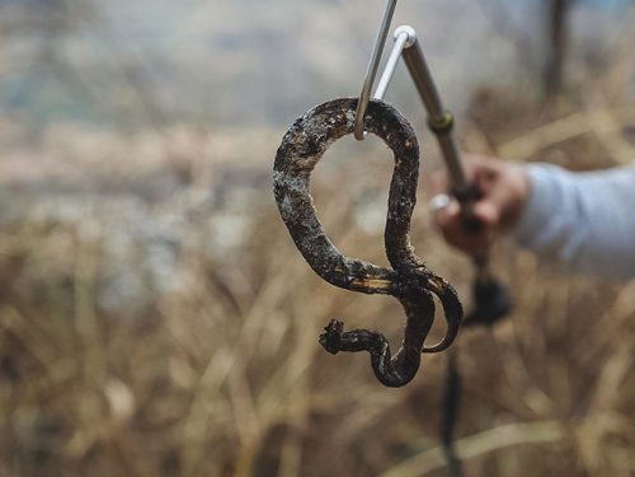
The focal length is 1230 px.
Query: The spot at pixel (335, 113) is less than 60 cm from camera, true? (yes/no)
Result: No
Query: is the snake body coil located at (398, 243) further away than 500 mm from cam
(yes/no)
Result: Yes
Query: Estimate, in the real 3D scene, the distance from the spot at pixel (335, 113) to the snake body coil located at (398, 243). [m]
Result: That's roughly 0.112 m.
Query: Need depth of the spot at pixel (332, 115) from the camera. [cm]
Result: It's 95.3 cm away.
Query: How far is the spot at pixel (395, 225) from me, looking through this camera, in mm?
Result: Roughly 942 mm from the viewpoint.
